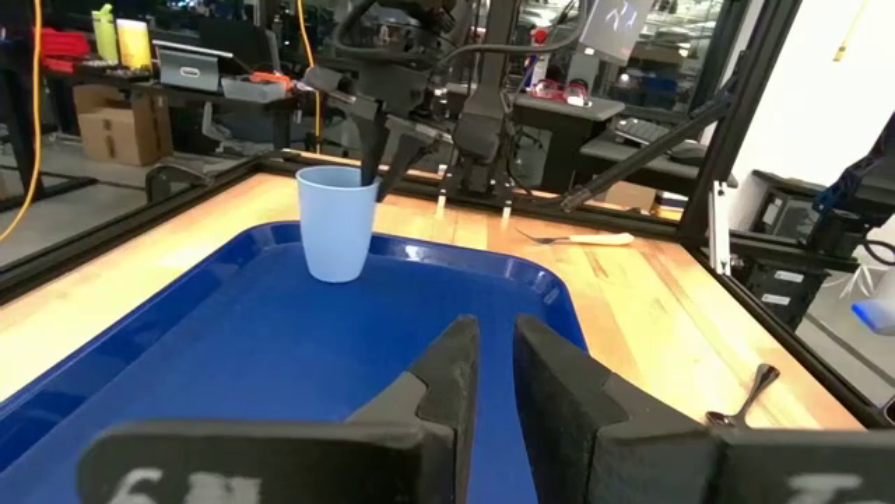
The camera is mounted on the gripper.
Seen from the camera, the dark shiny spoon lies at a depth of 43.3 cm.
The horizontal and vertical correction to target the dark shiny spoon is 29.3 cm to the right and 19.9 cm down.
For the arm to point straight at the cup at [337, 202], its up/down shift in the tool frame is 4.3 cm down.
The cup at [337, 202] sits 42.5 cm from the camera.
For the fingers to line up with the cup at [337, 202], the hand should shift 11.8 cm to the left.
